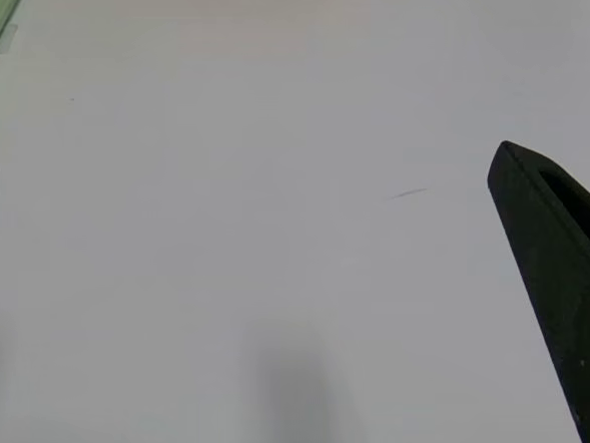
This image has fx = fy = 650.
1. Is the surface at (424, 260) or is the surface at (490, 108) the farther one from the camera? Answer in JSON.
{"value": "surface at (490, 108)"}
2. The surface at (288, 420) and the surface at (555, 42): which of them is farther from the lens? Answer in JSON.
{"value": "surface at (555, 42)"}
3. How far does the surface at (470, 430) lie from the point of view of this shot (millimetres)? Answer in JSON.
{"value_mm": 210}
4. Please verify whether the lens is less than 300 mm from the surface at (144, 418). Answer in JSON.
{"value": true}
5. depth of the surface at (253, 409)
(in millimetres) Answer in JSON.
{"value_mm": 201}
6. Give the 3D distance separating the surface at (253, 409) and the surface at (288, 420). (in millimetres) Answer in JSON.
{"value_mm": 11}
